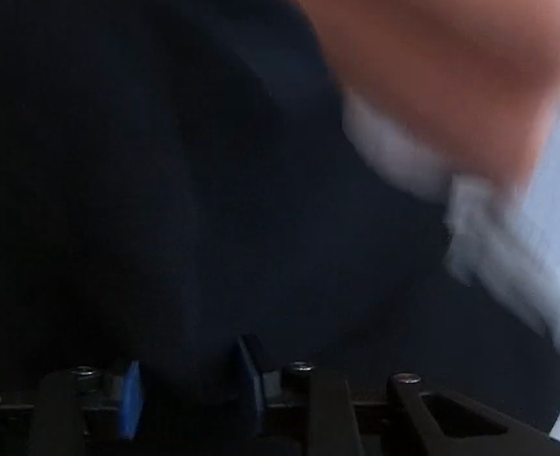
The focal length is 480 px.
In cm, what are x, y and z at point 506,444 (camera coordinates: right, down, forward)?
(3.7, 3.4, 6.6)

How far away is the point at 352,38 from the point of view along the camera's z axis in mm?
409

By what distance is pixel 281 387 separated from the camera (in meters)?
0.101

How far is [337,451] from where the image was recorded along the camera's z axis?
6.7 cm

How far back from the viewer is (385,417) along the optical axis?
3.51 inches

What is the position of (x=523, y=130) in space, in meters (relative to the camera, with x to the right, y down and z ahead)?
(0.199, -0.077, 0.349)

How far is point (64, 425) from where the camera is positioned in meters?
0.068

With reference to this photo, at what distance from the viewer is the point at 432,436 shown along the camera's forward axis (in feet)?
0.232

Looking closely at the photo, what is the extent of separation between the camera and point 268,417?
3.72 inches

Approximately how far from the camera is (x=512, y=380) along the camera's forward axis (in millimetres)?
237

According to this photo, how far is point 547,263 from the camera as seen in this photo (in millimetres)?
352
